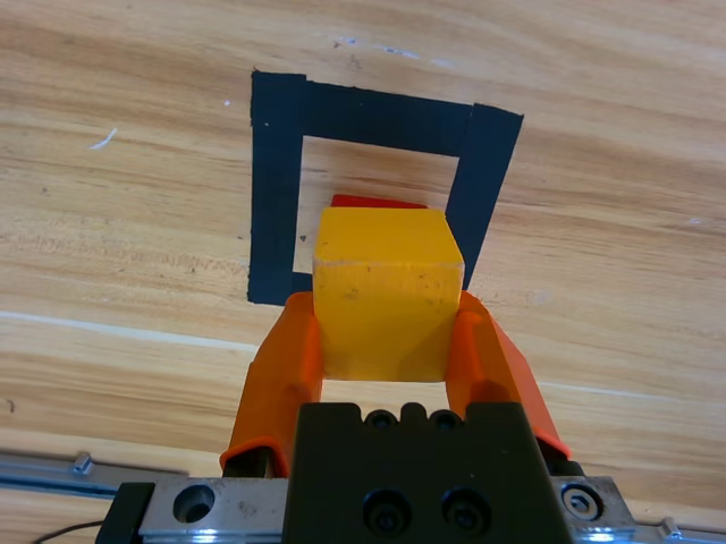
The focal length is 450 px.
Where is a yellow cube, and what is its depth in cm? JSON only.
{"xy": [387, 265], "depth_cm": 12.1}
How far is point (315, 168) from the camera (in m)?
0.180
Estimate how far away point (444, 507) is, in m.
0.066
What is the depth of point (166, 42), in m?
0.157
